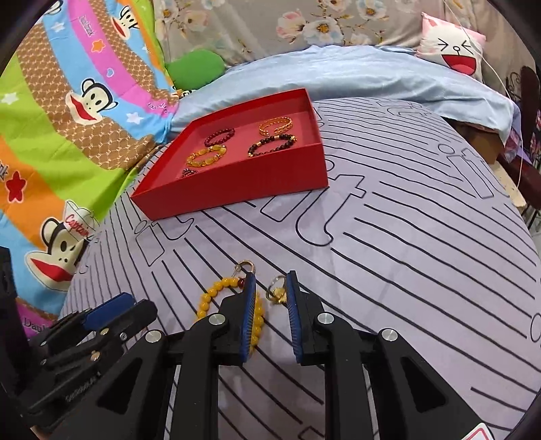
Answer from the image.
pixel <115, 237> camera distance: 27.6cm
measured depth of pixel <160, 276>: 19.5cm
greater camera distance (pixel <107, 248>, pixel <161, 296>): Pixel <107, 248>
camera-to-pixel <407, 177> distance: 18.0cm
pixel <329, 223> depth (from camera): 17.6cm
